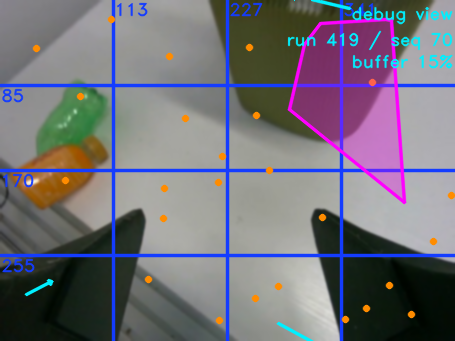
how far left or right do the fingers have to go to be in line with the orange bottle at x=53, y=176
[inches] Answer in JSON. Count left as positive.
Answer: {"left_in": 8.8}
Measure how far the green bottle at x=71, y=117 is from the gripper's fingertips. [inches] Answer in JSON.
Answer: {"estimate_in": 14.9}
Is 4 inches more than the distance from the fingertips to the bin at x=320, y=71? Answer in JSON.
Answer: {"estimate": false}
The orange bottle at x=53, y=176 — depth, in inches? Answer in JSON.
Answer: {"estimate_in": 14.4}
